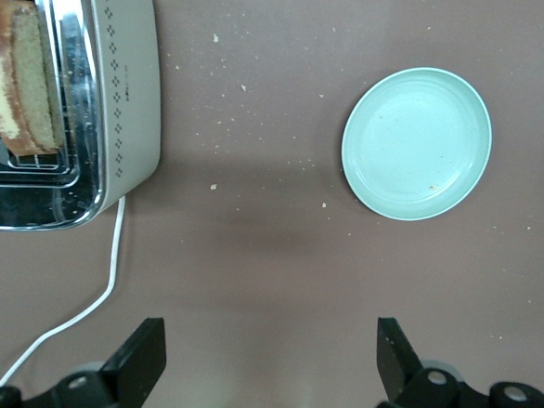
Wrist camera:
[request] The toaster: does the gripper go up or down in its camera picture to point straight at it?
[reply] up
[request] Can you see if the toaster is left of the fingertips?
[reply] yep
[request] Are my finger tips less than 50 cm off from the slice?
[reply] yep
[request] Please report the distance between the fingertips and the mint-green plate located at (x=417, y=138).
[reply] roughly 38.2 cm
